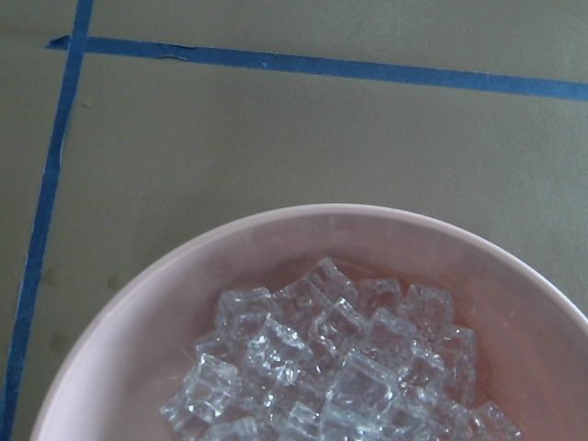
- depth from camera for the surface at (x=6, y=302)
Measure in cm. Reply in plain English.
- The photo places the surface at (x=6, y=302) at a depth of 24.1 cm.
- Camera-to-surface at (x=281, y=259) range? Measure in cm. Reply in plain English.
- In this image, the depth of the surface at (x=281, y=259) is roughly 18.3 cm.
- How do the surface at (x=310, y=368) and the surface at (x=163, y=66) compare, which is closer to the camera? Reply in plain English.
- Of the two, the surface at (x=310, y=368) and the surface at (x=163, y=66), the one nearest the camera is the surface at (x=310, y=368).
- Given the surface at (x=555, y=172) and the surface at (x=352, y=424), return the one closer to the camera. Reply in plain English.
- Looking at the surface at (x=555, y=172) and the surface at (x=352, y=424), the camera sits closer to the surface at (x=352, y=424).
